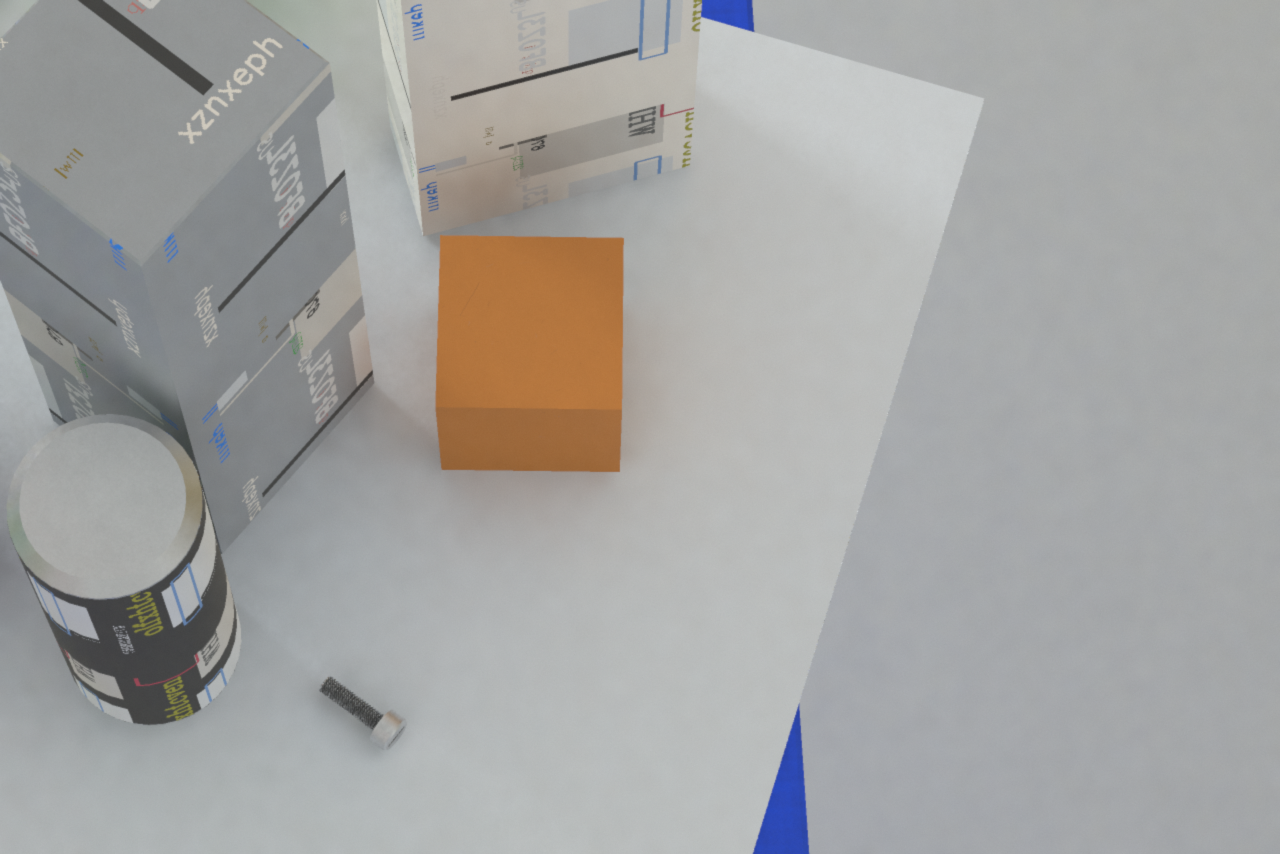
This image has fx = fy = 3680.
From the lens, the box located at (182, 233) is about 926 millimeters away.
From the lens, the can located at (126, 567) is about 988 millimeters away.
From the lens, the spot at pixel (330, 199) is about 1004 millimeters away.
